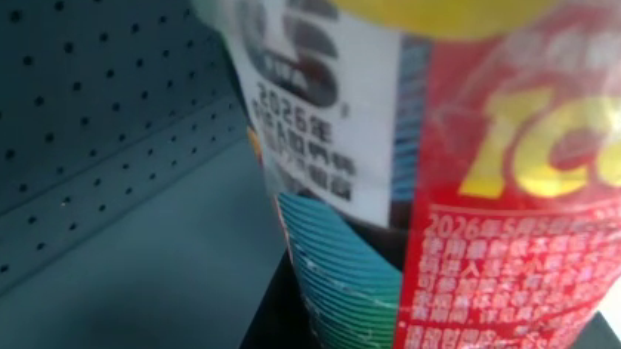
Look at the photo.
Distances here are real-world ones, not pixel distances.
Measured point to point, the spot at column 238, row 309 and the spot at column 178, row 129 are 15.5 cm apart.
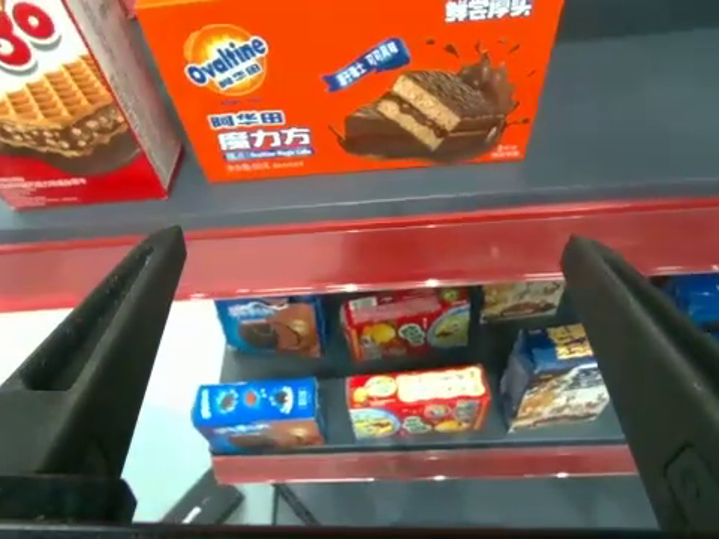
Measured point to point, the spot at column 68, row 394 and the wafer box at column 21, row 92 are 18.4 cm apart.
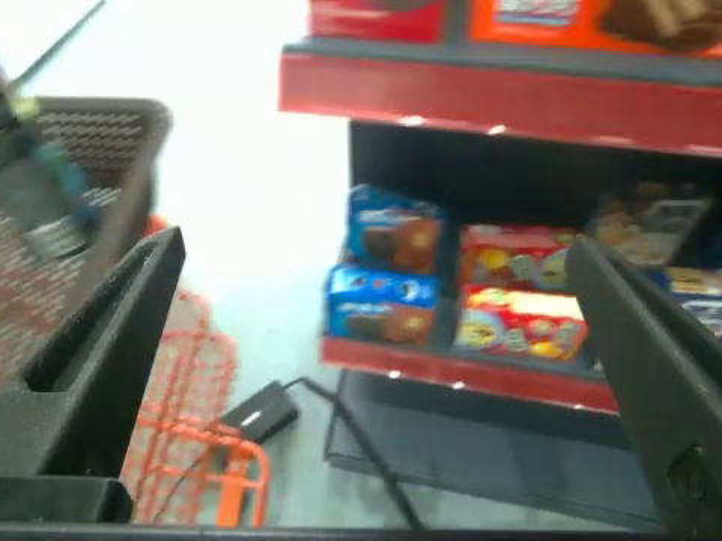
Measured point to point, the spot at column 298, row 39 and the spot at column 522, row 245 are 38.9 cm apart.
